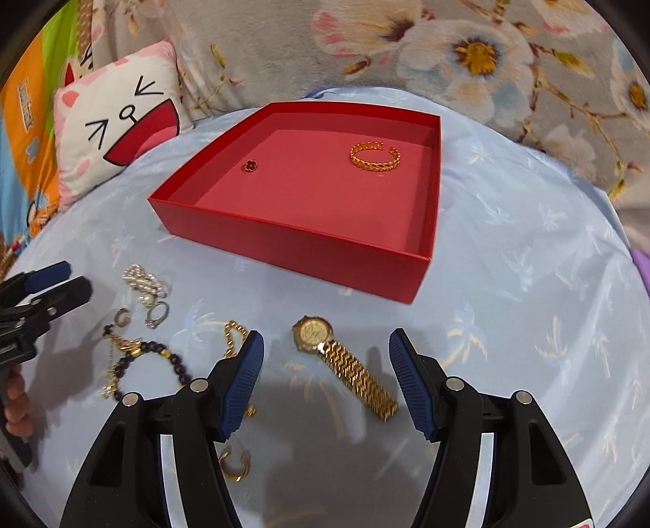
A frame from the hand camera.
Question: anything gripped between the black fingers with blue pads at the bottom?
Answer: nothing, jaws are open

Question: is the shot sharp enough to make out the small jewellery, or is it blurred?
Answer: sharp enough, no obvious blur

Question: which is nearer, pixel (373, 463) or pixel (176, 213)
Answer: pixel (373, 463)

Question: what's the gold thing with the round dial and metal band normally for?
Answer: It's a wristwatch, worn to tell the time.

